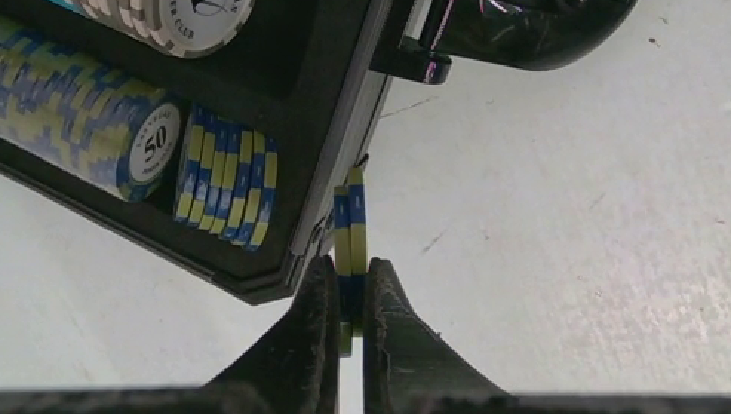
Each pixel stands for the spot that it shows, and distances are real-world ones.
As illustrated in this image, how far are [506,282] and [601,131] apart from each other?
65mm

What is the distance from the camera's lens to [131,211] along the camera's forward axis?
0.206m

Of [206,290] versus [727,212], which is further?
[206,290]

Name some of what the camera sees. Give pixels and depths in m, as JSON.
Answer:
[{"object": "open case", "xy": [361, 45], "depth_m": 0.162}, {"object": "table", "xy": [696, 207], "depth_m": 0.203}, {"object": "blue-and-yellow chip", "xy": [356, 226], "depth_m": 0.136}]

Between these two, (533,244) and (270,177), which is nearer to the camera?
(270,177)

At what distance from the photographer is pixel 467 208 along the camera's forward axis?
22.8cm

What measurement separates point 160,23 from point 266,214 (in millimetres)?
59

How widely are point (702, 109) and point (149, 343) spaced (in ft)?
0.832

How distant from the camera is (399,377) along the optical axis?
0.080 m

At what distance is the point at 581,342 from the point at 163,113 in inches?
6.49

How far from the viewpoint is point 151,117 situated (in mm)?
183

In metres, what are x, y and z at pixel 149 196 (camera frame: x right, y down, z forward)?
(-0.070, -0.003, 0.205)

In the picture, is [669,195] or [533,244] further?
[533,244]

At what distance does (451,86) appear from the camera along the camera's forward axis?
0.697ft

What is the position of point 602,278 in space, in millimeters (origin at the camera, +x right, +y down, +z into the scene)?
(82, 25, 222)

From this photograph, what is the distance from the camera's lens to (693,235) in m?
0.206

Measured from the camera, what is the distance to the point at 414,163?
22.7cm

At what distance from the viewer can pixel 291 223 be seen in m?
0.187
